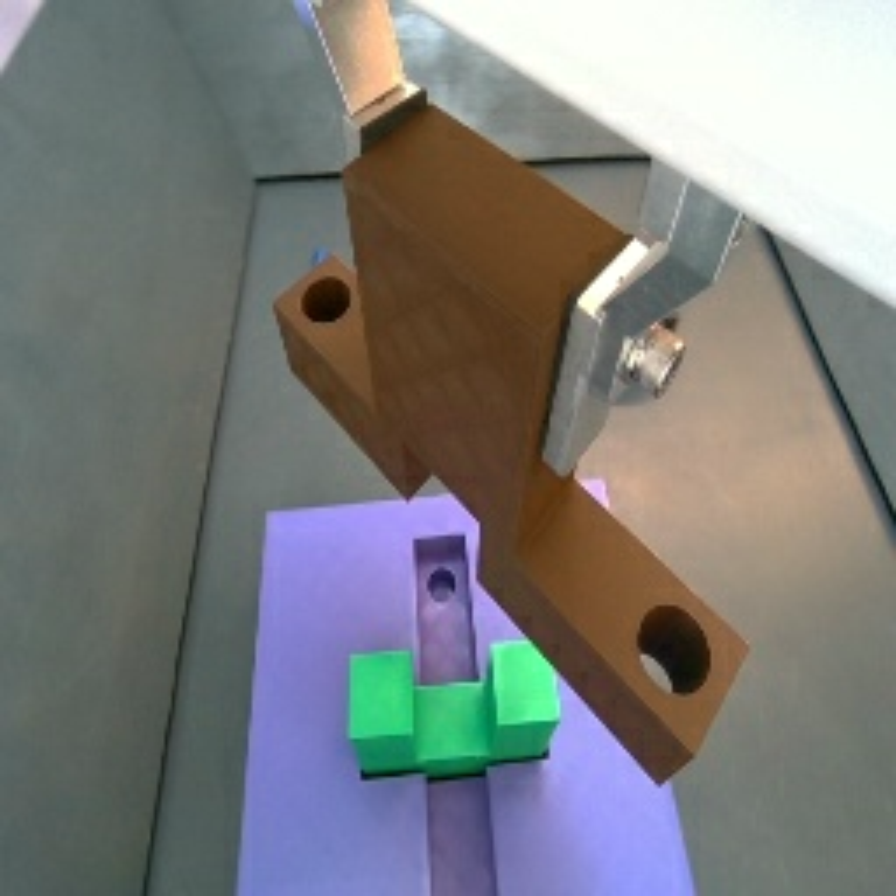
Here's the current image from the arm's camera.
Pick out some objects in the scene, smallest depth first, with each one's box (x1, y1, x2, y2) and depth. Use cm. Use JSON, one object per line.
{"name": "green U-shaped block", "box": [350, 640, 560, 777], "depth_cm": 25.6}
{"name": "purple slotted board", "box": [238, 497, 693, 896], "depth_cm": 34.6}

